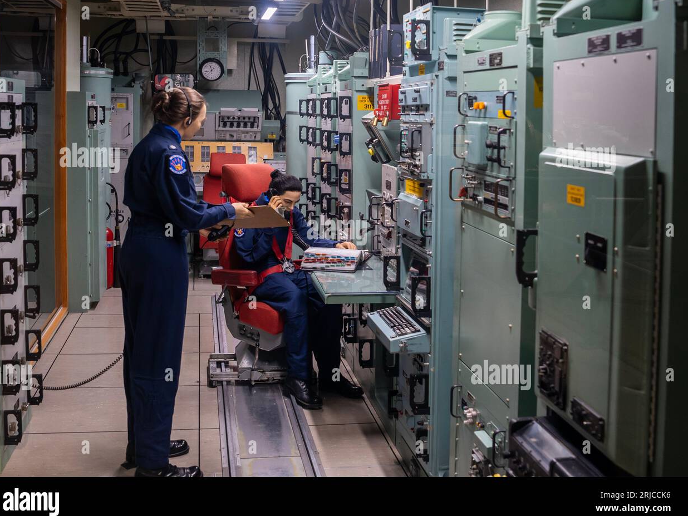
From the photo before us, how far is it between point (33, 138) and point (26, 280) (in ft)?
4.17

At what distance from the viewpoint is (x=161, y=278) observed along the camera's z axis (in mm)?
3493

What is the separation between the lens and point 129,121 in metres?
8.65

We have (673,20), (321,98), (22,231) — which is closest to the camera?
(673,20)

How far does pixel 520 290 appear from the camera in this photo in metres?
2.63

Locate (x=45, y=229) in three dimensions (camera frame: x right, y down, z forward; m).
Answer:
(-2.50, -0.24, 6.63)

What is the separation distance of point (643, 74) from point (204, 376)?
4241mm

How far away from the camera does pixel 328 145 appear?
608cm

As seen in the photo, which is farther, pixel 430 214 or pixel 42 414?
pixel 42 414

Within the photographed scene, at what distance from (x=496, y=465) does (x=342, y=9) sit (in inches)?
215

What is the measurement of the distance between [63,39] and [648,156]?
19.8 feet

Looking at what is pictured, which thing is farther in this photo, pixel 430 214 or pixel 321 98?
pixel 321 98

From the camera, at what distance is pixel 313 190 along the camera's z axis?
6.93m

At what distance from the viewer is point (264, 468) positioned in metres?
4.01

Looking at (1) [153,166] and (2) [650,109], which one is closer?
(2) [650,109]

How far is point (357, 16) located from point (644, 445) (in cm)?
597

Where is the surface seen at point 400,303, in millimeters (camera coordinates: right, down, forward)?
(286, 229, 4038)

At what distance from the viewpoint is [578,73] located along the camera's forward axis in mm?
2083

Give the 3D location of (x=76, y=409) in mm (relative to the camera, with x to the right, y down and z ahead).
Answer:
(-1607, 909, 4768)

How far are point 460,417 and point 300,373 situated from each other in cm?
178

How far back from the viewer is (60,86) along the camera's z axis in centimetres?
681

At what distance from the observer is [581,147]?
6.87ft

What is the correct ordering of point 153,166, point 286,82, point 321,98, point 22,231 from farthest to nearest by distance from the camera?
point 286,82 → point 321,98 → point 22,231 → point 153,166
